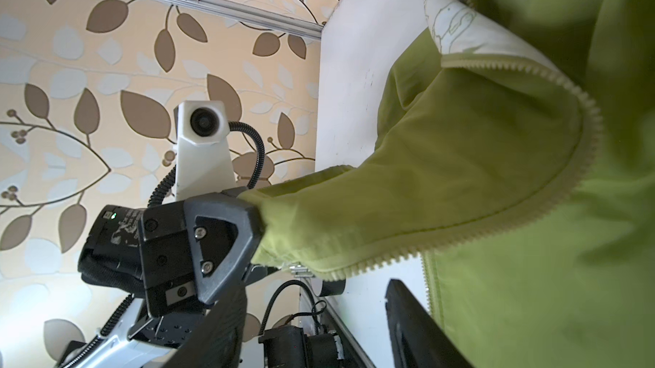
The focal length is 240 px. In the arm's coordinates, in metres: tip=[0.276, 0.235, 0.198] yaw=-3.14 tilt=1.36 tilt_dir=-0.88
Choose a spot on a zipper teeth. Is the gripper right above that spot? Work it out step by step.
Zipper teeth: at (555, 77)
Spot straight below the gripper: (573, 279)
Gap right in the picture: about 0.054 m, ignoring height (the point only appears left of the landing spot because of the viewpoint)
Gap up in the picture: about 0.079 m
Picture right, in the arm's axes = (cos(yaw), sin(yaw)) = (cos(-3.14), sin(-3.14)) = (-1.000, -0.002)
Picture up, in the arm's axes = (-sin(yaw), cos(yaw)) = (0.002, -1.000)
Move = gap right * picture right + gap up * picture up = 0.054 * (-1.000, -0.002) + 0.079 * (0.002, -1.000) = (-0.054, -0.079) m
Target = tip + move = (0.276, 0.235) + (-0.054, -0.079) = (0.222, 0.156) m
Distance to move = sqrt((-0.054)^2 + (-0.079)^2) = 0.096 m
Lined up (within 0.02 m)? 0.096 >= 0.02, so no
